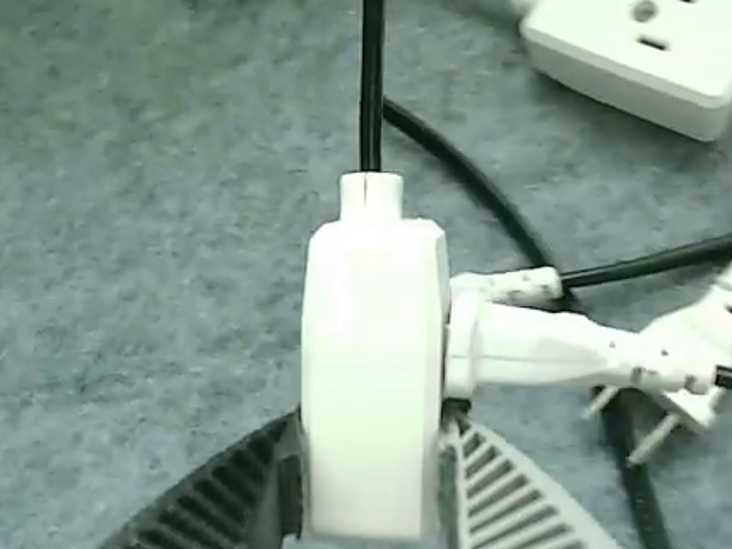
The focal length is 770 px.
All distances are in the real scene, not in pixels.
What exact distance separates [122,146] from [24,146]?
0.117 feet

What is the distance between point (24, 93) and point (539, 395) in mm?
185

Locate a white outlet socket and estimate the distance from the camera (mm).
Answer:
[375,358], 118 mm

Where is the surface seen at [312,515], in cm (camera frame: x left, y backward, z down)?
(0.9, -12.1, 3.8)

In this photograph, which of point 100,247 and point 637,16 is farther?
point 100,247

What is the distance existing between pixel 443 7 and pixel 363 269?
0.390 ft

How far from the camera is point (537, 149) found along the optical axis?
193 mm

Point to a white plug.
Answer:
(548, 348)

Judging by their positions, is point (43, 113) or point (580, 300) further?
point (43, 113)

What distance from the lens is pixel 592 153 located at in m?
0.189

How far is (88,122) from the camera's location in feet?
0.773

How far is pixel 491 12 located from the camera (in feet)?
0.678

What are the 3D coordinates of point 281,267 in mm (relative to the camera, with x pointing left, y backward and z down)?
(22, -203, -2)

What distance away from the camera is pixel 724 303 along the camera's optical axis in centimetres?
16.3

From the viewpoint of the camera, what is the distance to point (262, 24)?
227mm

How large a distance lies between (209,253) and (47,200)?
2.35 inches

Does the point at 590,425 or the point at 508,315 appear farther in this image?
the point at 590,425

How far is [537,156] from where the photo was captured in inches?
7.56

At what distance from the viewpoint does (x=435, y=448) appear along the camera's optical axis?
0.387 feet
